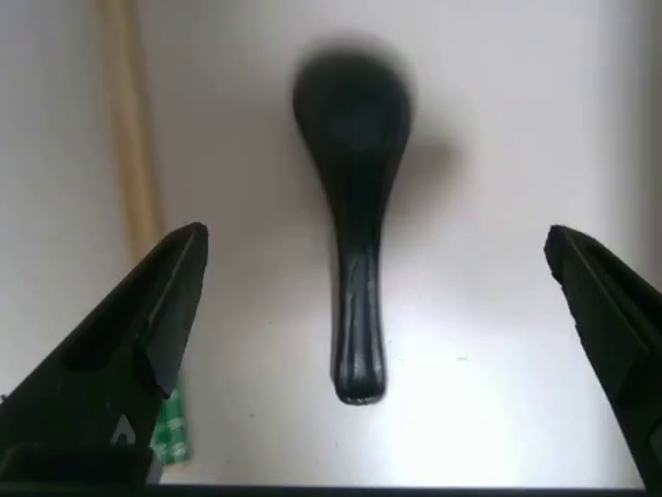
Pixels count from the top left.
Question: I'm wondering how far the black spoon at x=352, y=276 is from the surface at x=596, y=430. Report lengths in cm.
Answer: 15.3 centimetres

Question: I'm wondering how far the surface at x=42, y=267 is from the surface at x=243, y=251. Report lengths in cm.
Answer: 8.4 centimetres

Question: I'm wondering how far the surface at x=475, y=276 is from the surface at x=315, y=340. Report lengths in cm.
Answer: 8.1 centimetres

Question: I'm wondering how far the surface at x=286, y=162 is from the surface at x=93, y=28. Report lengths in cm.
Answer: 8.8 centimetres

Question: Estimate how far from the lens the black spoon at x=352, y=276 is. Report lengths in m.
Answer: 0.191 metres

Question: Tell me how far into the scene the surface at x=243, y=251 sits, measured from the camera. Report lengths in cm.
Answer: 20.3 centimetres

